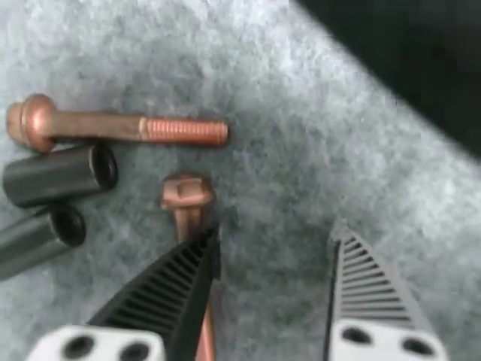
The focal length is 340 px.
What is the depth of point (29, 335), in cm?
13.9
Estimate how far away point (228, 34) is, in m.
0.113
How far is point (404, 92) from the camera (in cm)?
10.8
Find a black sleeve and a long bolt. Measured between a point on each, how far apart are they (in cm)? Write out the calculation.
Black sleeve: at (60, 174), depth ≈ 11.2 cm
Long bolt: at (113, 128), depth ≈ 11.3 cm
Difference across the image ≈ 2.3 cm
Depth difference = 11.3 − 11.2 = 0.1 cm
Total distance = √(difference across the image² + depth difference²) = √(2.3² + 0.1²) = 2.3 cm
